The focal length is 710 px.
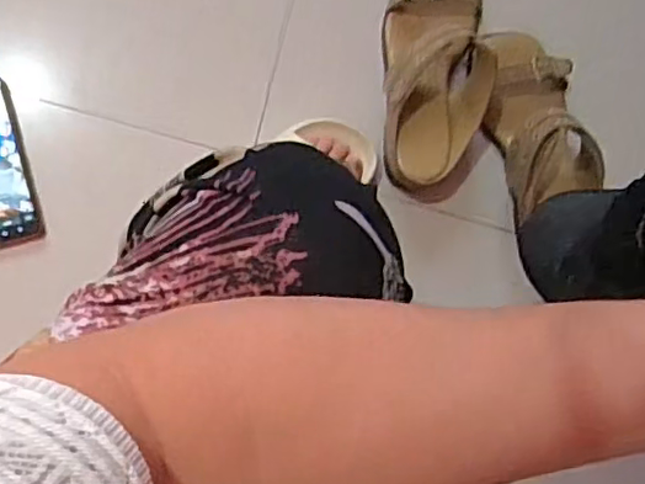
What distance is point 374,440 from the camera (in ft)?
0.701

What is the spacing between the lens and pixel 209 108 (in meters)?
0.744

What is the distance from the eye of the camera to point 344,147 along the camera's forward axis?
733mm

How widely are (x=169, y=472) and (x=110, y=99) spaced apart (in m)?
0.610

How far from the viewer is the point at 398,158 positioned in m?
0.723

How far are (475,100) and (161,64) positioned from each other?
31.5 cm

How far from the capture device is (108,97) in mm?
738

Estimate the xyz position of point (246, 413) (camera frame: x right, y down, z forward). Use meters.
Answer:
(-0.022, 0.049, 0.200)

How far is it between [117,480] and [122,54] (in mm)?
642

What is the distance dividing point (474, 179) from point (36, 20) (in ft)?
1.584

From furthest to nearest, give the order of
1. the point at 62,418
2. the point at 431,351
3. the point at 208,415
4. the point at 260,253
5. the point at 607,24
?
the point at 607,24 → the point at 260,253 → the point at 431,351 → the point at 208,415 → the point at 62,418

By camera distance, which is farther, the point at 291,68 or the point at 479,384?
the point at 291,68

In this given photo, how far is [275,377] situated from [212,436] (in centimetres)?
2.5

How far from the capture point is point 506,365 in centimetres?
22.6

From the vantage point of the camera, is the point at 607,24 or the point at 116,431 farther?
the point at 607,24

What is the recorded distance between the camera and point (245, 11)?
2.432 ft

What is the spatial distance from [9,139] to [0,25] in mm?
119

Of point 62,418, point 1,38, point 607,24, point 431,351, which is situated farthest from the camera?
point 607,24

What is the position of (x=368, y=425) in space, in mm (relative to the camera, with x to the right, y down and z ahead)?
(14, 55, 212)

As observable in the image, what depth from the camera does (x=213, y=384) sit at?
0.200 metres

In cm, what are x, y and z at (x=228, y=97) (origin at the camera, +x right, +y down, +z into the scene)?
(-9.9, -14.7, 74.5)

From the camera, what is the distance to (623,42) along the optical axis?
100.3 centimetres

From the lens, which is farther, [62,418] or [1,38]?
[1,38]
